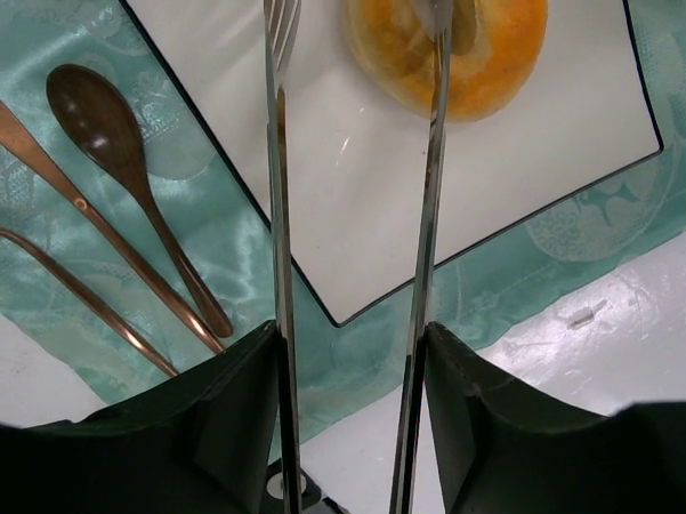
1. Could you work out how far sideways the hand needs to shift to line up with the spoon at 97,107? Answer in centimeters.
11.9 centimeters left.
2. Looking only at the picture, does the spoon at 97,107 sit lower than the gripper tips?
No.
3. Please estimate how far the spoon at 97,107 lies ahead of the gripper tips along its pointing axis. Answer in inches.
4.3 inches ahead.
